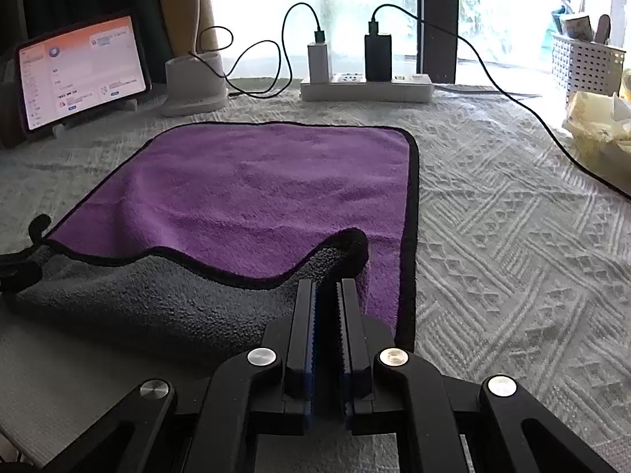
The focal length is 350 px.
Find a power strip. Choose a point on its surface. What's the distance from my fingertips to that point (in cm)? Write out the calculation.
Where the fingertips would meet: pixel (328, 292), depth ≈ 12.9 cm
Power strip: pixel (346, 87), depth ≈ 47.7 cm
Forward = object depth − fingertip depth = 47.7 − 12.9 = 34.8 cm
Right of the fingertips ≈ 2.9 cm
Down from the fingertips ≈ -18.9 cm
Distance = √(forward² + right² + down²) = √(34.8² + 2.9² + (-18.9)²) = 39.7 cm
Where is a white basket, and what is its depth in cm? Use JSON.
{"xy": [583, 67], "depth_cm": 36.0}
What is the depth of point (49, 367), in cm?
13.0
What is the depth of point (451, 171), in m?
0.296
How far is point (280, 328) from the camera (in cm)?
9.3
